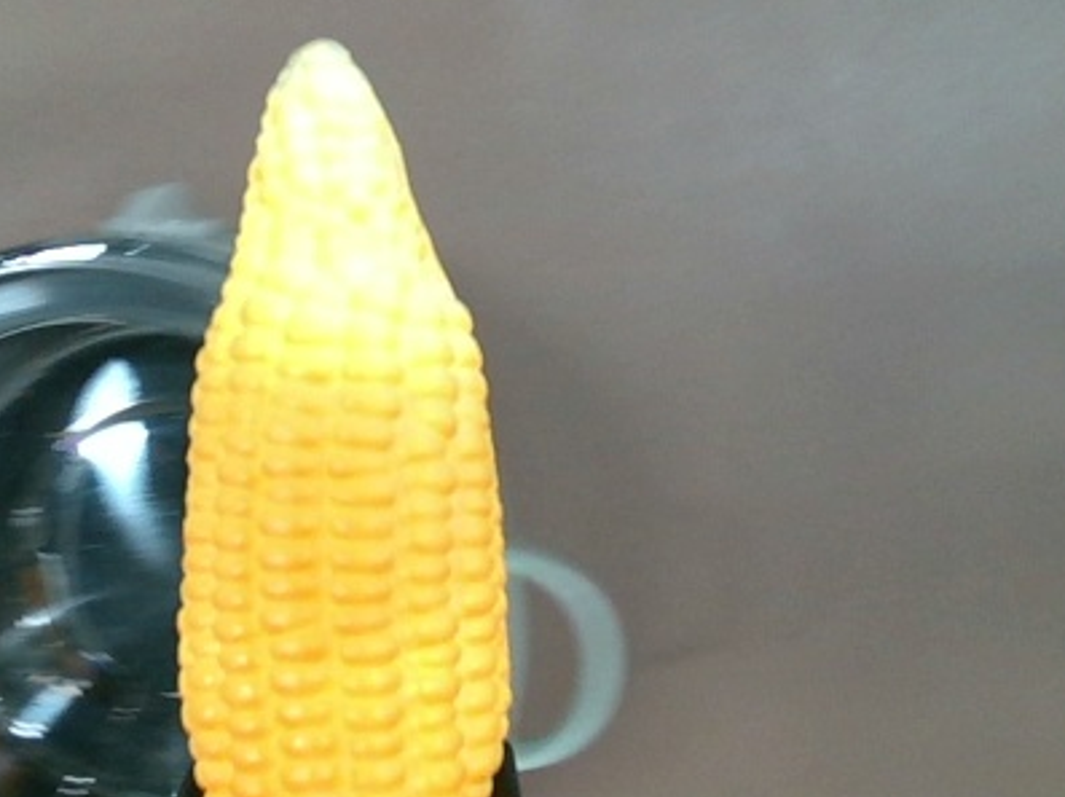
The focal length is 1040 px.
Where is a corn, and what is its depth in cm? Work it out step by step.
Position in the image: (344, 591)
Endpoints: (186, 548), (502, 548)
Apparent size = 502 - 186 = 316 px
Physical size ≈ 4.0 cm
Distance from the camera = focal length × physical size / apparent size = 1040 × 4.0 / 316 = 13.2 cm
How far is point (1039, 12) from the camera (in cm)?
39.8
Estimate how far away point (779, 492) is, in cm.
42.7
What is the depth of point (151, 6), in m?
0.41
